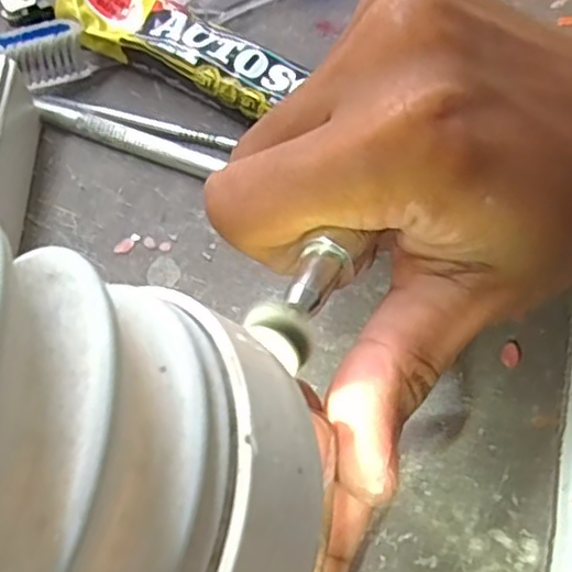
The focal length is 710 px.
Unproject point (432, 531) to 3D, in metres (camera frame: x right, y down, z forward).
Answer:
(0.038, 0.064, 0.180)

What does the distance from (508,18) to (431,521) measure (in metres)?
0.123

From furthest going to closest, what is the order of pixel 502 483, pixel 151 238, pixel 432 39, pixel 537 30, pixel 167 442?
pixel 151 238
pixel 502 483
pixel 537 30
pixel 432 39
pixel 167 442

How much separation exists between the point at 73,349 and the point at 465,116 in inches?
3.87

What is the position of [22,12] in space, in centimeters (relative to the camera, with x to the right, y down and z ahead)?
(-10.0, -10.4, 27.8)

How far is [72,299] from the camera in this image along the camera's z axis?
7.5 cm

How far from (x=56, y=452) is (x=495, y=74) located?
0.395ft

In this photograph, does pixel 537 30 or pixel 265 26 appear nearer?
pixel 537 30

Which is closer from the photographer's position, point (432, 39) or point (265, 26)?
point (432, 39)

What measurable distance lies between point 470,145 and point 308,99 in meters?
0.039

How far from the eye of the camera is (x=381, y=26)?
0.478 feet

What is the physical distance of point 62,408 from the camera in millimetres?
65

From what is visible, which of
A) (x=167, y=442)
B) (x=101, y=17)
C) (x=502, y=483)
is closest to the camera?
(x=167, y=442)

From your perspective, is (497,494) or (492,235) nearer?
(492,235)

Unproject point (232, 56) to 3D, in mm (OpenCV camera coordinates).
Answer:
(-18, -77, 246)

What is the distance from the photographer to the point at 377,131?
5.41 inches

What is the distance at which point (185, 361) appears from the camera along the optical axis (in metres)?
0.081

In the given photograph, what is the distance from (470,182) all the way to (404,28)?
0.109 ft

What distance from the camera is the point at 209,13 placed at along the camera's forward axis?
0.944 feet

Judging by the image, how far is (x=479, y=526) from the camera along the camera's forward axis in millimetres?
180

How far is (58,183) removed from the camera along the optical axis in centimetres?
24.6

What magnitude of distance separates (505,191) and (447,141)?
0.058 feet

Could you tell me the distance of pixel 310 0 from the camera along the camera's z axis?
294 millimetres
